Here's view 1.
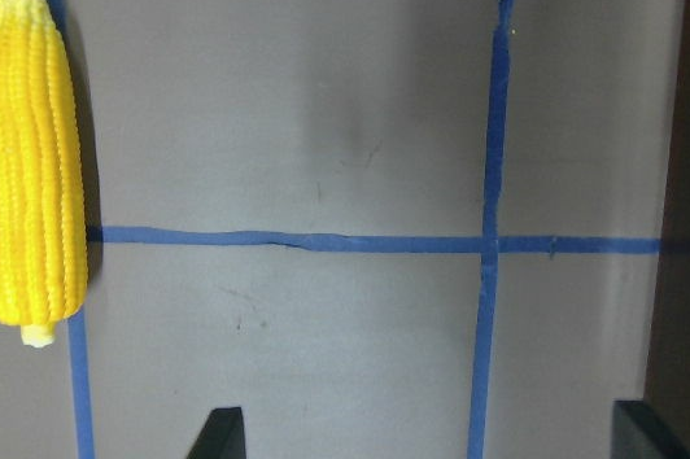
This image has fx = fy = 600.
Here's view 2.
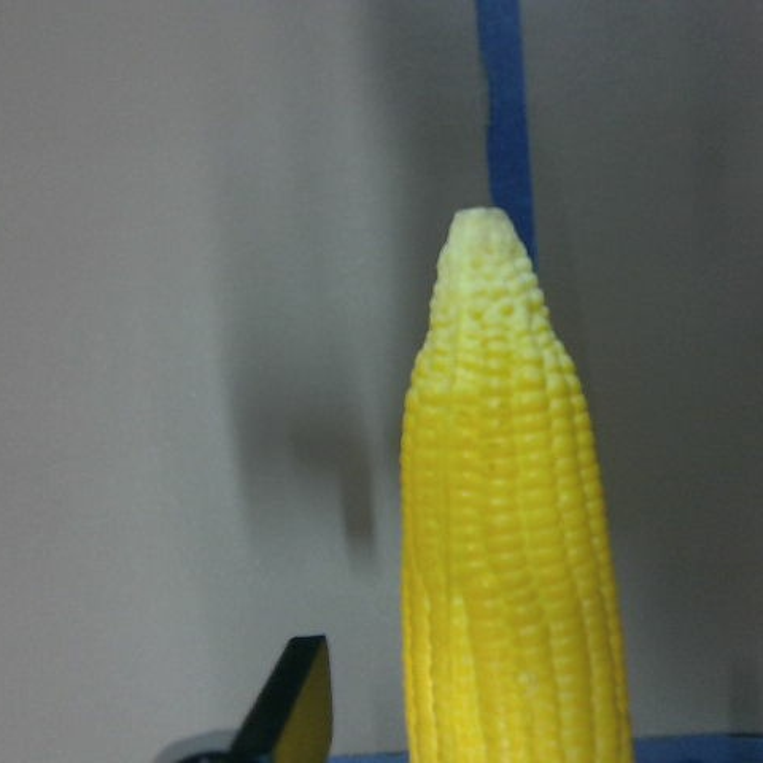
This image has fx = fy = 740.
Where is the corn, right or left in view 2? right
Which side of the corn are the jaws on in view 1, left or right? right
